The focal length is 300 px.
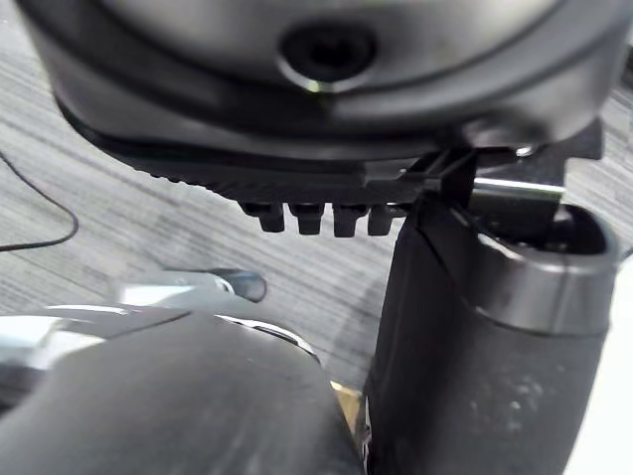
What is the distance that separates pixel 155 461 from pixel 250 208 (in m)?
0.076

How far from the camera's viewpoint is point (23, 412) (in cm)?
7.7

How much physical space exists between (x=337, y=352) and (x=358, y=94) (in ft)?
1.980

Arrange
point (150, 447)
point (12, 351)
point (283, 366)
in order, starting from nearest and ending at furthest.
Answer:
point (150, 447), point (283, 366), point (12, 351)

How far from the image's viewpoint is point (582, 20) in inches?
1.30

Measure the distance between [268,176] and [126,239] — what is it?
1.975 ft

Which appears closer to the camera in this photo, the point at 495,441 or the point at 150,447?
the point at 495,441

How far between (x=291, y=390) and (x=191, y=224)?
54.0 cm

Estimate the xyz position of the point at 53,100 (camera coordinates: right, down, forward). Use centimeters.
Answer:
(-49.0, -25.3, 58.1)

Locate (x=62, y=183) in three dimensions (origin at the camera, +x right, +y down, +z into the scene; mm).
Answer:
(-458, -96, 559)

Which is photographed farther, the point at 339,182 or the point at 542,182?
the point at 339,182

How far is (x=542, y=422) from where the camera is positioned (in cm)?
3.9

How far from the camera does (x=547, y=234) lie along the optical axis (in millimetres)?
48

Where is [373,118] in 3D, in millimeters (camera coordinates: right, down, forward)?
(9, -18, 46)

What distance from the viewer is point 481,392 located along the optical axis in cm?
4.0

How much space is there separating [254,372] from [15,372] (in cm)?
9.1

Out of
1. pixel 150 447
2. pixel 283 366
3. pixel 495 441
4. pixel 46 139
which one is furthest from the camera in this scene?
pixel 46 139

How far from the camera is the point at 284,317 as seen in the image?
58.4 centimetres

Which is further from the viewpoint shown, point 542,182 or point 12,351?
point 12,351

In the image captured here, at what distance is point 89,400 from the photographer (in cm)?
8.2

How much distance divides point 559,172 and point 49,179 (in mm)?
734

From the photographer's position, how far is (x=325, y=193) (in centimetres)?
7.9

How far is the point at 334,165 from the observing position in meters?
0.057
